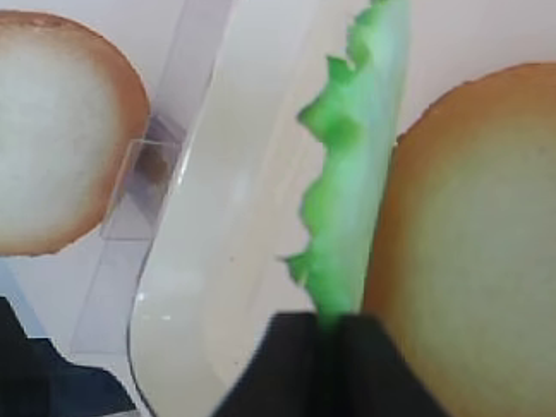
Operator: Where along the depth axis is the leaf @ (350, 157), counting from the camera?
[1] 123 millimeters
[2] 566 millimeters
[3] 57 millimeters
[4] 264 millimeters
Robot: 1
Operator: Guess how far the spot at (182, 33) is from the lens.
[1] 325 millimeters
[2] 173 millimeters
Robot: 1
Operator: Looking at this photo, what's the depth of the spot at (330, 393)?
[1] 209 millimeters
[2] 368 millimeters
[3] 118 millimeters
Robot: 3
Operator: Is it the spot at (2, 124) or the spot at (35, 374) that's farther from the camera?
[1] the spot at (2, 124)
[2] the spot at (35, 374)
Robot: 2
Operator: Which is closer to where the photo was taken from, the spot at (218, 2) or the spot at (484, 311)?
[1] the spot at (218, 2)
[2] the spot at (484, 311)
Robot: 2
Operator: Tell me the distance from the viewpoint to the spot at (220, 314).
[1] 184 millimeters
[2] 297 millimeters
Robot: 2
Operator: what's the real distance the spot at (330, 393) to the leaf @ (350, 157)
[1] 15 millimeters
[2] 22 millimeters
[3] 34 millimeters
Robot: 3
